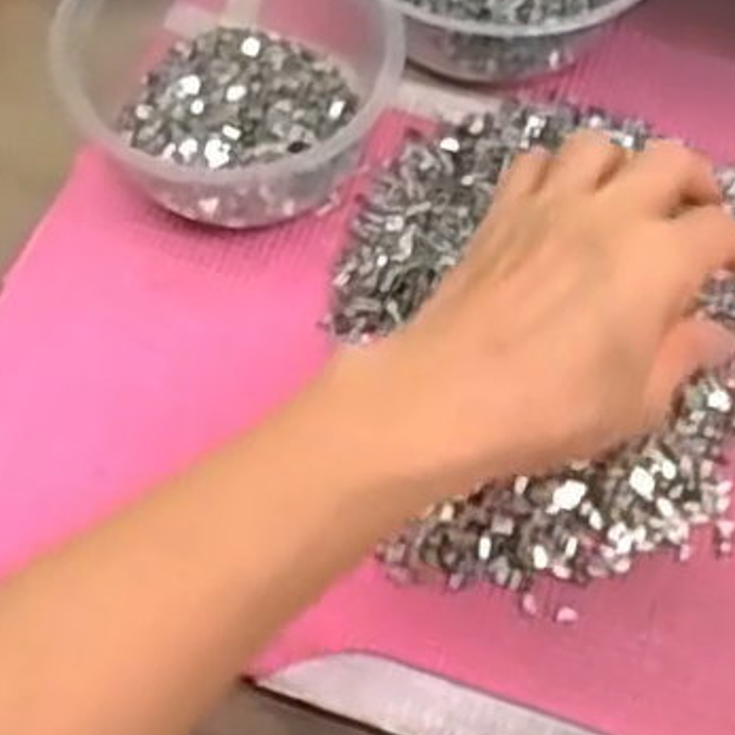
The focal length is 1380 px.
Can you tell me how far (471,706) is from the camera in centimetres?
42.4

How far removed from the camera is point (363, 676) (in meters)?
0.43

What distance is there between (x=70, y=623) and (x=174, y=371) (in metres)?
0.16

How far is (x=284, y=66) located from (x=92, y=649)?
0.26 m

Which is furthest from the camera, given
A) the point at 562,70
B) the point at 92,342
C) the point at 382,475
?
the point at 562,70

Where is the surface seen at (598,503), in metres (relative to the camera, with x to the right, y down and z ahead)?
(0.075, 0.044, 0.447)

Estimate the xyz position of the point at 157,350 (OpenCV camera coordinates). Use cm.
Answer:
(-7.0, -0.6, 48.0)

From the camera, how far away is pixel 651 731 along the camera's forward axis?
41.7cm

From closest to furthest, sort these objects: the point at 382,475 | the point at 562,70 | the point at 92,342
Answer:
the point at 382,475
the point at 92,342
the point at 562,70

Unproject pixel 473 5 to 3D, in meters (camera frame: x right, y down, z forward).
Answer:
(0.038, -0.129, 0.486)

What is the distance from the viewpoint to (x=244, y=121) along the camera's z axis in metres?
0.50

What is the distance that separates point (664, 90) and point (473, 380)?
8.54 inches

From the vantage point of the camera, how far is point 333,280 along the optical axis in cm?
48.8

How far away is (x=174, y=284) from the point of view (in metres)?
0.49

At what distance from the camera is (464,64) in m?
0.51

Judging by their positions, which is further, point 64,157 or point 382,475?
point 64,157

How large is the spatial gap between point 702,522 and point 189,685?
7.23 inches

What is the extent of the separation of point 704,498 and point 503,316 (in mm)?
120

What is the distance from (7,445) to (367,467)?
0.16 meters

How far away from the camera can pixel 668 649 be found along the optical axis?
16.92 inches

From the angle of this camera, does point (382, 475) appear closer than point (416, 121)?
Yes

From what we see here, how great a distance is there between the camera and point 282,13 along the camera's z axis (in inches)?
21.52
